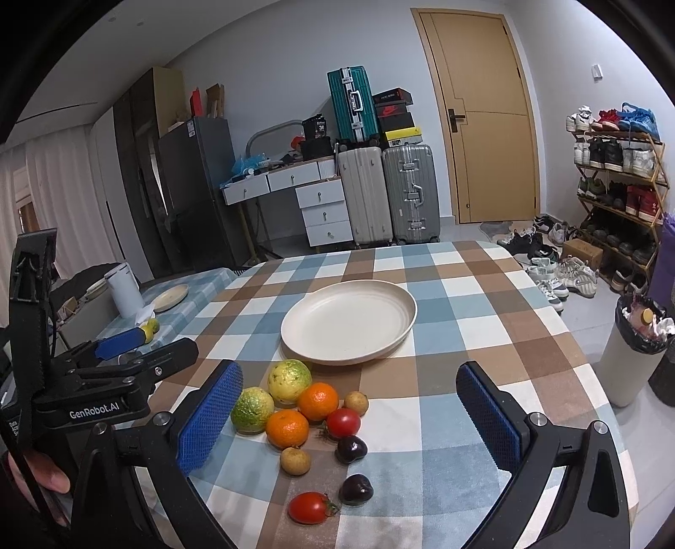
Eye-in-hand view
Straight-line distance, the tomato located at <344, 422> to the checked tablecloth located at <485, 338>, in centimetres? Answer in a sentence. Between the tomato located at <344, 422> and the checked tablecloth located at <485, 338>, the distance is 21.2 centimeters.
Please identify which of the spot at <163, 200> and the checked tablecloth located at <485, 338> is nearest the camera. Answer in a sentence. Of the spot at <163, 200> and the checked tablecloth located at <485, 338>, the shallower in depth is the checked tablecloth located at <485, 338>.
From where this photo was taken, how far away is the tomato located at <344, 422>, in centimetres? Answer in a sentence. The picture puts the tomato located at <344, 422> at a depth of 21.5 centimeters.
